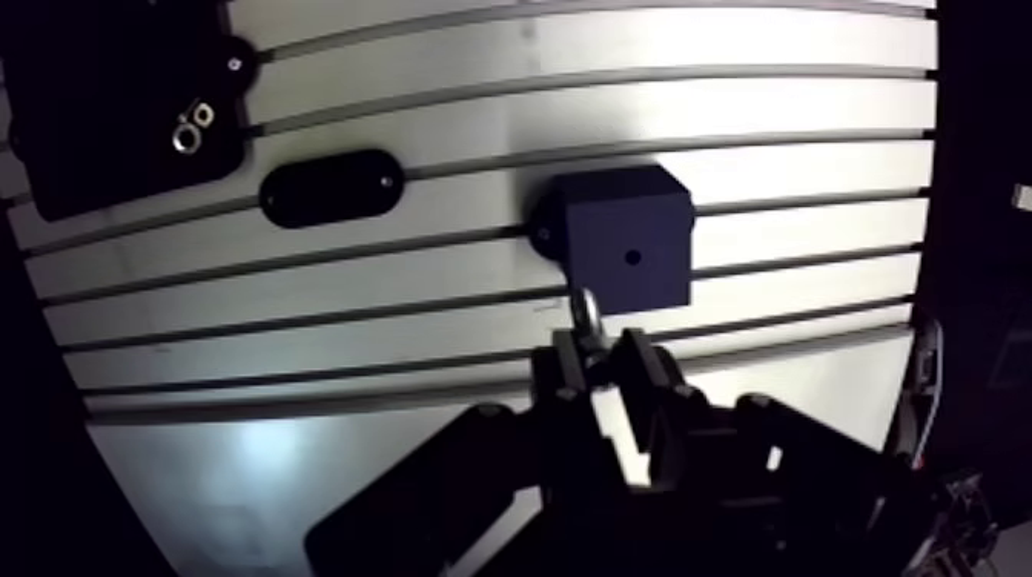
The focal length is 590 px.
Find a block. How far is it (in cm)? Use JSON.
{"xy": [622, 230], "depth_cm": 33.7}
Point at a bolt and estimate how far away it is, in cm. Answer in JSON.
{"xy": [587, 312], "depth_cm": 19.5}
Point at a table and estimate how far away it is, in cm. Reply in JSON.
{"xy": [386, 330], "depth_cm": 44.4}
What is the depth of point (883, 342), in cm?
44.1
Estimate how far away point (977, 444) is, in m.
1.773
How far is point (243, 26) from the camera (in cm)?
34.4
